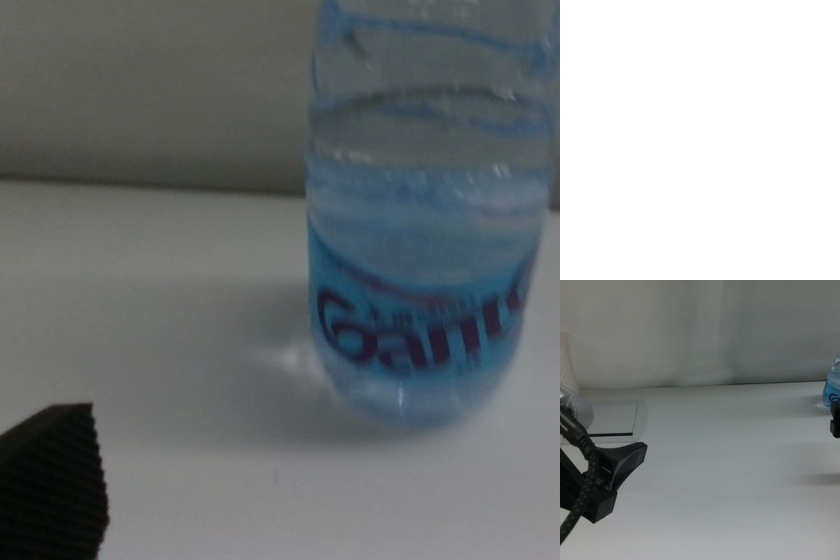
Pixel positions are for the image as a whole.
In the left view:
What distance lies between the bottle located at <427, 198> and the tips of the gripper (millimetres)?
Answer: Approximately 76 mm
